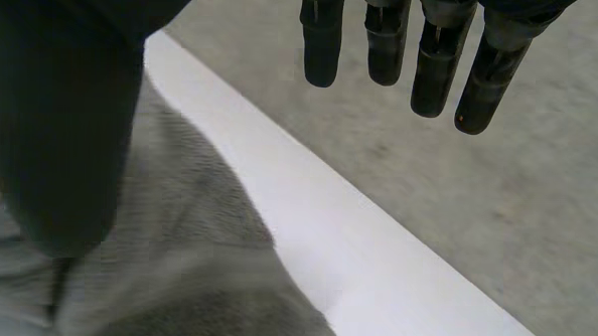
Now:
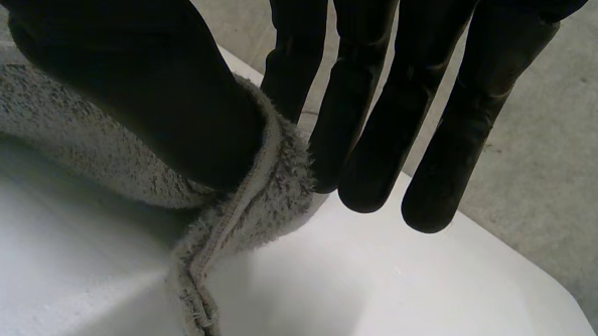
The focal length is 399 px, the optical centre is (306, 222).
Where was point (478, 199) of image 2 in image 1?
[485, 267]
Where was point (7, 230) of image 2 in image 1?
out of view
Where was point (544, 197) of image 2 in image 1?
[552, 273]
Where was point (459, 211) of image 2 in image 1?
[463, 277]
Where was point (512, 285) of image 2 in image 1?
out of view
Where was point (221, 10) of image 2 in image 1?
[236, 49]
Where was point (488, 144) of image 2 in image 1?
[498, 213]
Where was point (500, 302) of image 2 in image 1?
out of view
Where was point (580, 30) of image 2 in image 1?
out of view
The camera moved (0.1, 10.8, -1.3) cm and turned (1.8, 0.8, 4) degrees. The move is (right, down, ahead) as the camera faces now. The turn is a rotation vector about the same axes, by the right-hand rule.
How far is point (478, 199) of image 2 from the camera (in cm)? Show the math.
Same point in image 1: (485, 267)
Lens distortion: small
Without the rotation = (485, 267) rotated by (-1.8, -0.8, -4) degrees = (482, 267)
Parallax in y = 267 - 199 = 68 px
Pixels from centre = 267 - 222 = 45 px
Depth = (focal length · move down - pixels from centre · move ahead) / parallax = (399 · 10.8 - 45 · (-1.3)) / 68 = (4309.2 - (-58.5)) / 68 = 4367.7 / 68 = 64.2 cm
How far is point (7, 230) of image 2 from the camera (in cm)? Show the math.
Same point in image 1: out of view, so can't triangulate
Depth ≈ 16.0 cm
